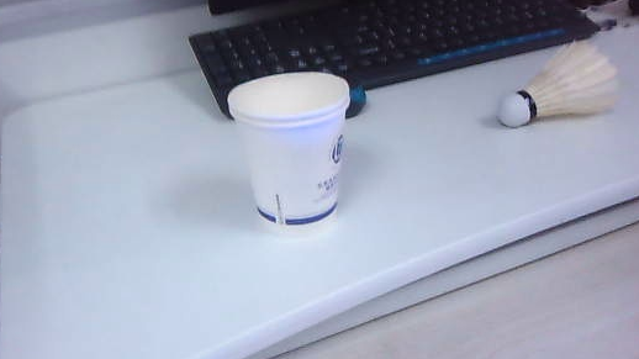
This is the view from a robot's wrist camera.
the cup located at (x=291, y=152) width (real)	6.1 cm
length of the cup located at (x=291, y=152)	9.6 cm
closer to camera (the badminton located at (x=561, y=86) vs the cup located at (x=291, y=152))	the cup
